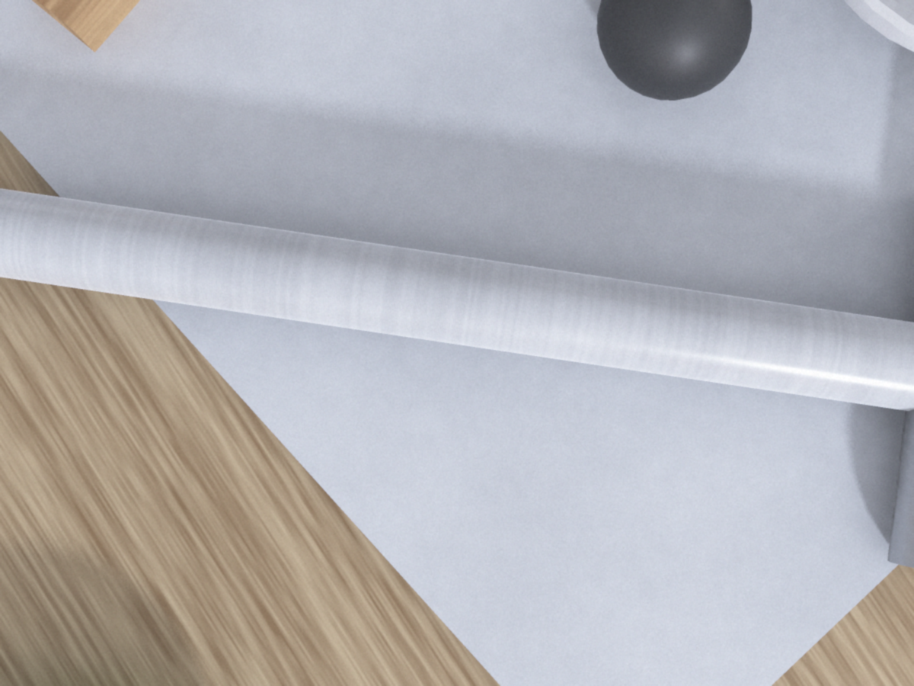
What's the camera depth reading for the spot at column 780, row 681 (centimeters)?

32.4 cm.

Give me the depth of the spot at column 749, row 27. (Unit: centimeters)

30.4 cm.

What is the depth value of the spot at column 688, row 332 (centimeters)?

30.3 cm.

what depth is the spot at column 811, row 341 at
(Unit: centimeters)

30.3 cm.

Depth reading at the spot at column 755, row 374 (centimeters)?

30.6 cm.

